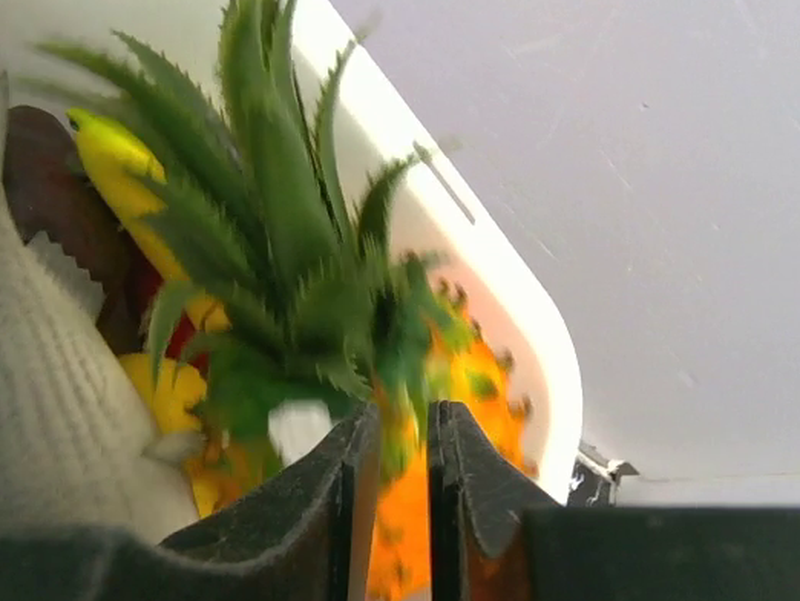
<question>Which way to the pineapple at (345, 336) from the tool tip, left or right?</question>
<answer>Left.</answer>
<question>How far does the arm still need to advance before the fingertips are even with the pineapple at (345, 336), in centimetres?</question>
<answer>2.3cm.</answer>
